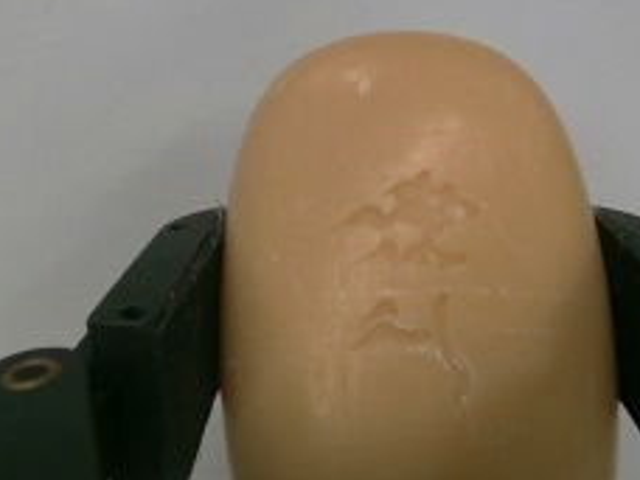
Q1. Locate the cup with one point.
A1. I can't see the cup here.

Q2. Find the real distance, not the image one, between pixel x=147, y=152 and the soap bar located at x=422, y=301. Roughly is fine. Reply in plain English.
A2. About 12 centimetres apart.

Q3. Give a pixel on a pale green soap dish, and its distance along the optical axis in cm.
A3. This image doesn't seem to have a pale green soap dish in it.

